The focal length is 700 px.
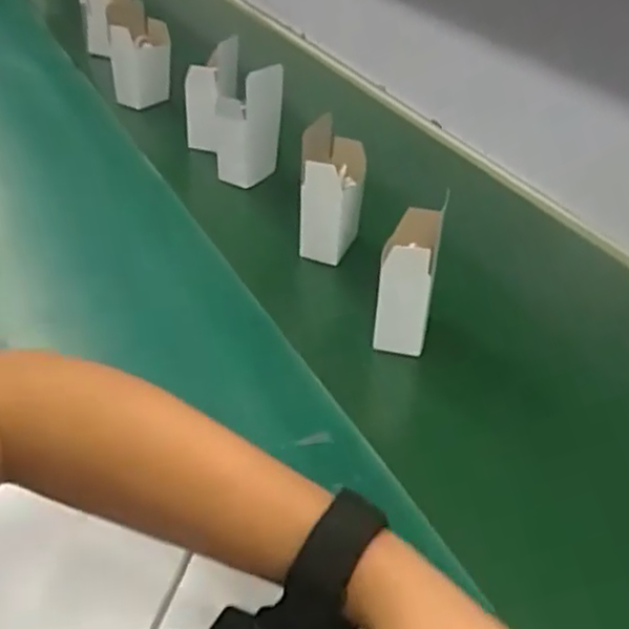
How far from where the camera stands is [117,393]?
1.083 ft

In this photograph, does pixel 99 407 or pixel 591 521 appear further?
pixel 591 521

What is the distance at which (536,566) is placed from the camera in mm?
523

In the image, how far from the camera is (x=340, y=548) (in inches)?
11.55

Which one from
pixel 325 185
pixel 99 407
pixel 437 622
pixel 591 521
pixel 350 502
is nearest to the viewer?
pixel 437 622

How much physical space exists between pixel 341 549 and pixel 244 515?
1.67 inches

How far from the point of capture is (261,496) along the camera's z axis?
29.3cm

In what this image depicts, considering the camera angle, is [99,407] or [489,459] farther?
[489,459]

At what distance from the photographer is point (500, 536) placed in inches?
20.86

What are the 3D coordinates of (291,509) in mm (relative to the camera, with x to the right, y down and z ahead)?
(-9, 78, 289)

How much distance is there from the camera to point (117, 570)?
40.4 cm

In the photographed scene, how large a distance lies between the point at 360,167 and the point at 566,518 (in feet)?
1.26

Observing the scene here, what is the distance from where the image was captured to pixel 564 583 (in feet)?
1.70

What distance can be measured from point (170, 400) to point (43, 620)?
0.14 m

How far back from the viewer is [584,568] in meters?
0.52

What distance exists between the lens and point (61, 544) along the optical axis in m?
0.41

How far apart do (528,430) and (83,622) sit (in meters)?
0.32

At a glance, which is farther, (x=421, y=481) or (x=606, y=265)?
(x=606, y=265)

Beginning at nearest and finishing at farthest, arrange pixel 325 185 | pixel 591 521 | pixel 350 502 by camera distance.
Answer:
1. pixel 350 502
2. pixel 591 521
3. pixel 325 185

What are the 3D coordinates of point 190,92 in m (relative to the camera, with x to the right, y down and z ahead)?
(-0.159, -0.288, 0.890)

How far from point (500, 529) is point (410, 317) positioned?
7.17 inches

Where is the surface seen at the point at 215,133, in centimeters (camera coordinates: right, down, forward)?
(-12.1, -22.5, 85.7)

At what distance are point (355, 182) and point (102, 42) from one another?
744mm
